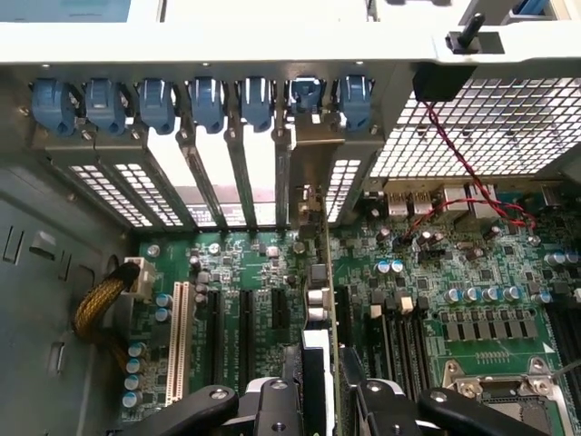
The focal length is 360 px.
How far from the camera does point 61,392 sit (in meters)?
0.17

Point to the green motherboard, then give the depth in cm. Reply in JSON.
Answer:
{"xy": [427, 272], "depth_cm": 24.6}

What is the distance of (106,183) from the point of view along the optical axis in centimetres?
17.6

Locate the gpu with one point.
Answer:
(320, 272)

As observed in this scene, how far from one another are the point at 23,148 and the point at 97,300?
72 mm

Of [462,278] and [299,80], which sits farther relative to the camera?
[462,278]

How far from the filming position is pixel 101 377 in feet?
0.66

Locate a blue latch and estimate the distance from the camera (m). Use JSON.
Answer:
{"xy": [305, 96], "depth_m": 0.150}

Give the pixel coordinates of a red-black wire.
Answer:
(455,153)

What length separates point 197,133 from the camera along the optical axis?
0.15 m

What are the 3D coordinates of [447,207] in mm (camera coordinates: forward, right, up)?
(236, 104, 10)

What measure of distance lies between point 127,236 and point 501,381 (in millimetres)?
259

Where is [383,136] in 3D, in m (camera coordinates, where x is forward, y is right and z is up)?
(0.155, 0.041, 0.037)

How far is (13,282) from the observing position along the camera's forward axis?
139 millimetres

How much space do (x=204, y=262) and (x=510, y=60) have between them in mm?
199

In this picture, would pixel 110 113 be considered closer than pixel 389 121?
Yes

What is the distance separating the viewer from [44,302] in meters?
0.16

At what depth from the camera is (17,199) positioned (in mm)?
142

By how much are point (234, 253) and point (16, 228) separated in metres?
0.13

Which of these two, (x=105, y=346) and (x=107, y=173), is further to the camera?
(x=105, y=346)

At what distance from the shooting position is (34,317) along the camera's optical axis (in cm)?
15.0
